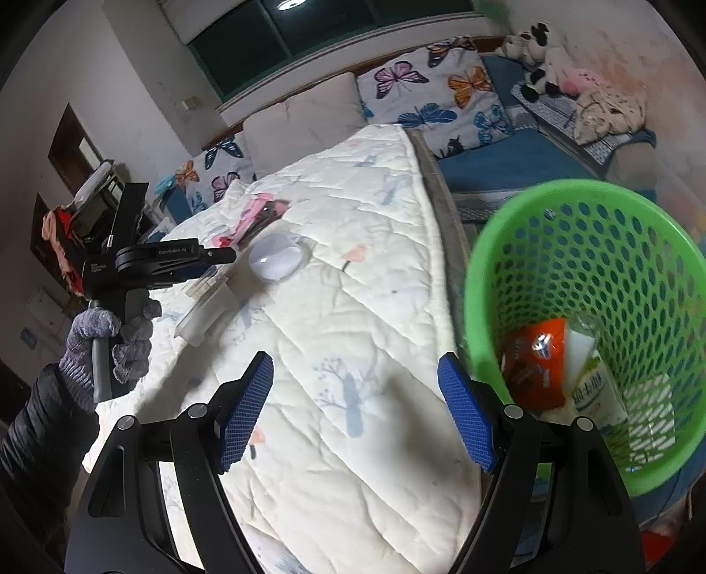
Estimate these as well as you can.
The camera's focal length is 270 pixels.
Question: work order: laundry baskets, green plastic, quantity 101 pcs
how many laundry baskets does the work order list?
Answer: it lists 101 pcs.

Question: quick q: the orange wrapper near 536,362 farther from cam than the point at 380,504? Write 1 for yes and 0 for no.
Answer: 1

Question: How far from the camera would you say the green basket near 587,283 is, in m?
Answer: 0.252 meters

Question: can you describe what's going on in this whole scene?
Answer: a gripper with blue pads is held over a pale quilted cover, with a green basket holding some packets on the right. on the left, a gloved hand holds another black gripper near some clear plastic items. behind them are a blue sofa with butterfly pillows and a few stuffed toys under a window.

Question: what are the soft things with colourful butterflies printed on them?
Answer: they're pillows.

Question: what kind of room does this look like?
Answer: a lived-in room in a home

